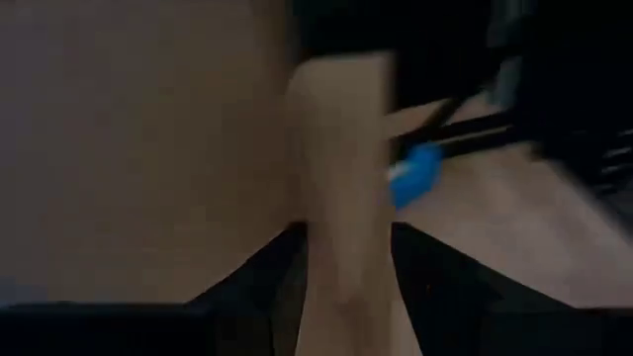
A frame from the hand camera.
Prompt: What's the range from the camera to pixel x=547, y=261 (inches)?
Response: 16.1 inches.

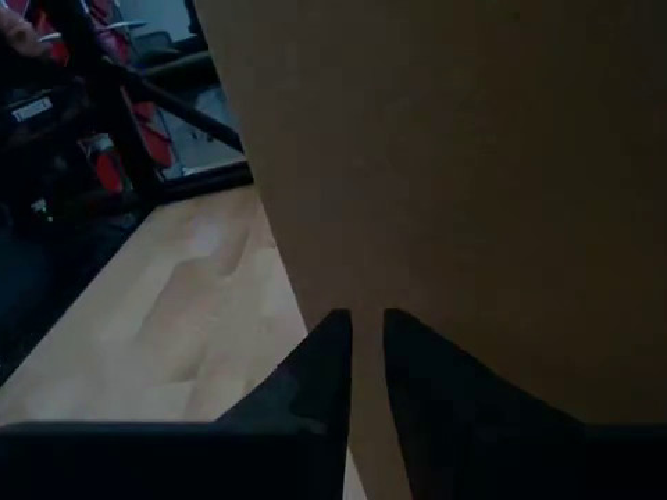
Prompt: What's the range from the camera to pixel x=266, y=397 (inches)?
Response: 2.5 inches.

